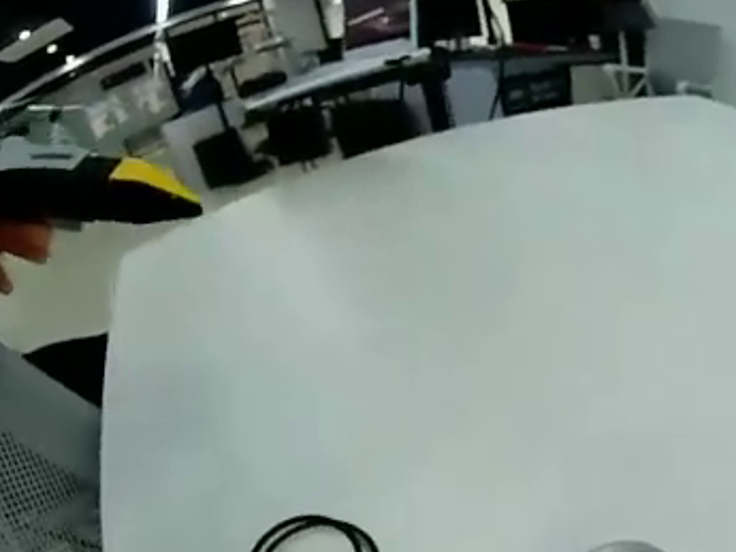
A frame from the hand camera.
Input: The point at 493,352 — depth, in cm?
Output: 20.6
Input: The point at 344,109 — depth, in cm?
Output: 232.3
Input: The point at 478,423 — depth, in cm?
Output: 17.2
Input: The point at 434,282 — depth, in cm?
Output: 26.9
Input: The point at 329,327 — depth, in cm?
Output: 25.1
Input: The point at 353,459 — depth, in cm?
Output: 16.9
